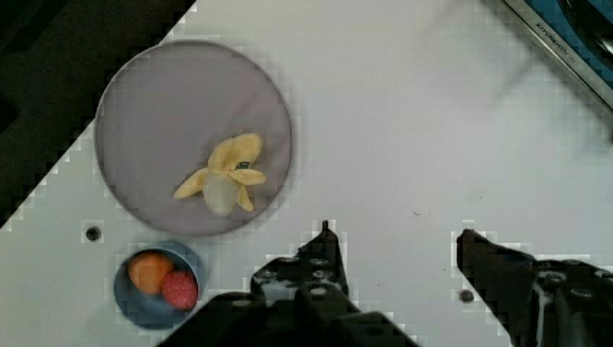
* **Euclidean the banana near 226,178–the spot at 100,133:** 16.0 cm.
* **the banana near 226,178 distance from viewpoint:** 52.7 cm.
* **the spot at 153,224 camera range:** 54.1 cm.
* **distance from camera to the spot at 100,133:** 53.4 cm.
* **3D distance between the spot at 477,276 and the spot at 275,314:** 8.5 cm.
* **line length the spot at 305,308 to the spot at 191,307:** 47.1 cm.
